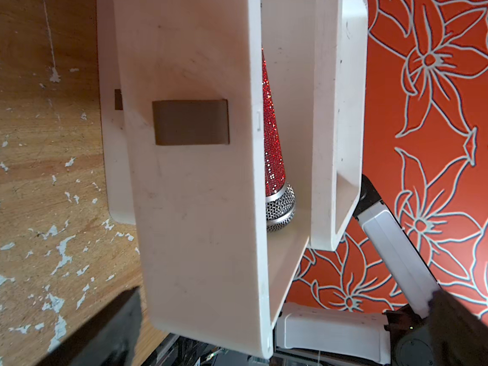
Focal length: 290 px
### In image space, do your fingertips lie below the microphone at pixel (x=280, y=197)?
Yes.

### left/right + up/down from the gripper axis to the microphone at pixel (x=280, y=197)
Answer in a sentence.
The alignment correction needed for the microphone at pixel (x=280, y=197) in the tool frame is 0.1 centimetres to the right and 6.9 centimetres down.

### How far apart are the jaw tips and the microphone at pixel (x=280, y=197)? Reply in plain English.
Straight-line range from the fingertips to the microphone at pixel (x=280, y=197): 15.9 centimetres.

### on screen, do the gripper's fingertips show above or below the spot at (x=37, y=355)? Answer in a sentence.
In the shot, the gripper's fingertips are above the spot at (x=37, y=355).

